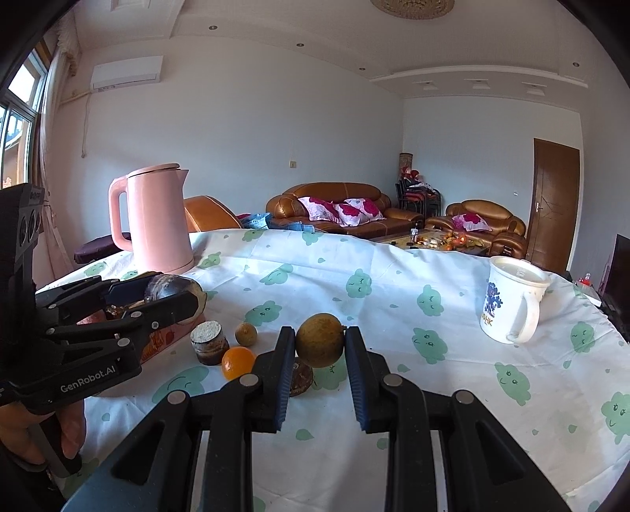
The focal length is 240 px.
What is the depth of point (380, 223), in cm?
294.2
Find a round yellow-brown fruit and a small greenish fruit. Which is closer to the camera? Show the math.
Round yellow-brown fruit: at (320, 345), depth ≈ 11.3 cm
Small greenish fruit: at (246, 334), depth ≈ 25.3 cm
Depths: 11.3 < 25.3
Answer: round yellow-brown fruit
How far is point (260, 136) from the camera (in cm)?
251.1
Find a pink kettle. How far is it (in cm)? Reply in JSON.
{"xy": [158, 221], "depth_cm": 39.2}
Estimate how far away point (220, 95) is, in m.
2.02
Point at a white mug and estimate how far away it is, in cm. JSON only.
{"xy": [508, 303], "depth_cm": 22.9}
